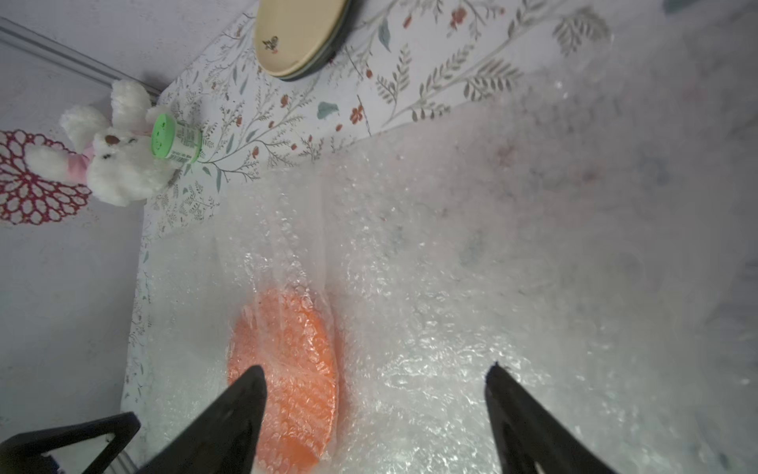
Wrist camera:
Along the image's vertical axis, the orange plate seen at column 280, row 339 is displaced from the cream plate seen at column 296, row 25 in this direction: down.
Sideways direction for the cream plate seen at column 296, row 25 to reach alignment with the gripper, in image terms: right.
As viewed by the camera, the orange plate seen at column 280, row 339 sits, relative to the gripper fingers, on the left.
